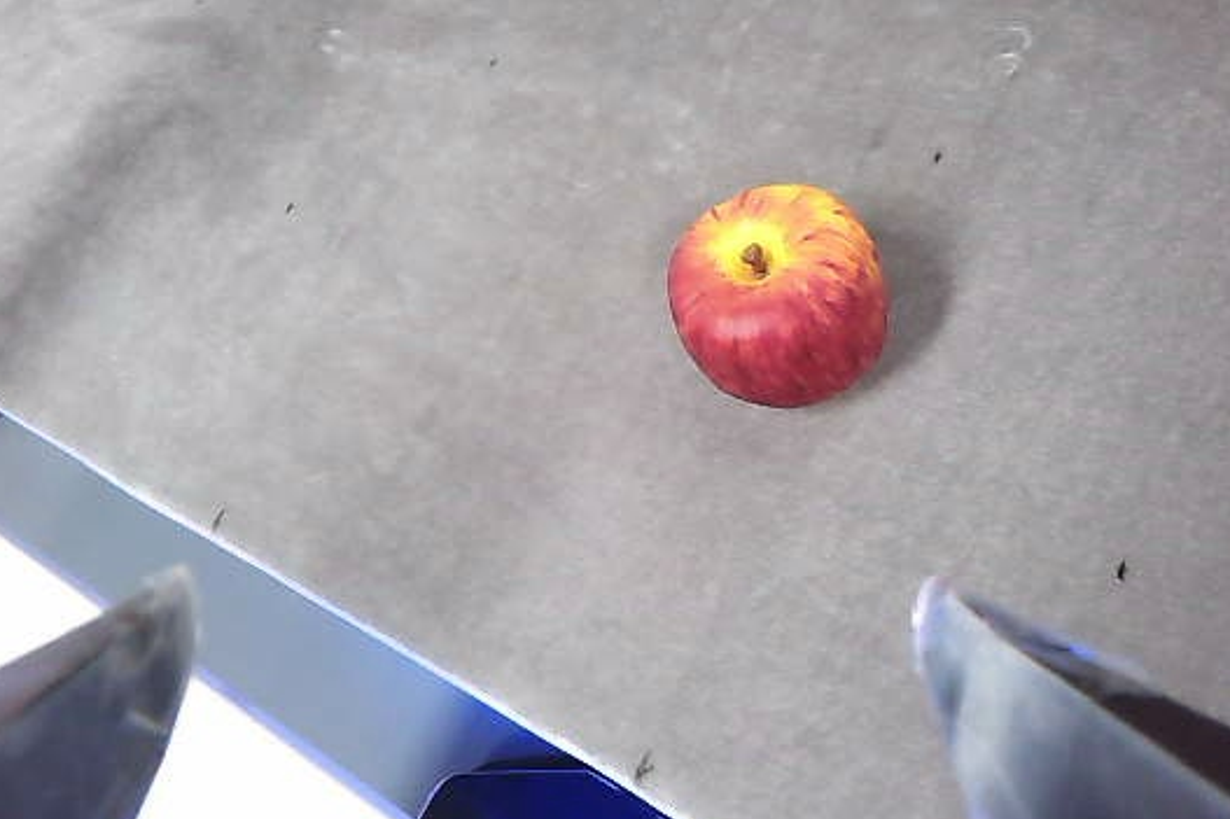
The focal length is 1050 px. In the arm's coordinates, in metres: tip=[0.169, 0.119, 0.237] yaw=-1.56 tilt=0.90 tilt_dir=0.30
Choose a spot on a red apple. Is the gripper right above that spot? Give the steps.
Red apple: pixel (778, 295)
Where the gripper would land: (807, 815)
Gap right in the image ≈ 0.015 m (measured in the arm's xy plane; from this camera angle, the point appears left of the landing spot)
Gap up in the image ≈ 0.146 m
Image right, in the arm's axes = (cos(yaw), sin(yaw)) = (cos(-1.56), sin(-1.56)) = (0.011, -1.000)
Image up, in the arm's axes = (-sin(yaw), cos(yaw)) = (1.000, 0.011)
Move = gap right × image right + gap up × image up = 0.015 × (0.011, -1.000) + 0.146 × (1.000, 0.011) = (0.146, -0.013) m
Target = tip + move = (0.169, 0.119) + (0.146, -0.013) = (0.315, 0.106) m
Distance to move = √(0.146² + (-0.013)²) = 0.147 m
Lined up (within 0.02 m)? 0.147 ≥ 0.02, so no
